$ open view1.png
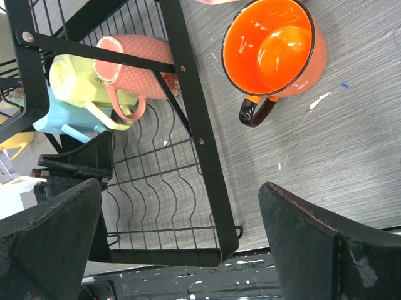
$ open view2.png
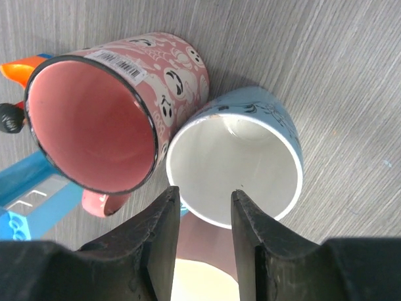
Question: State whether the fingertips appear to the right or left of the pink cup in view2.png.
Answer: right

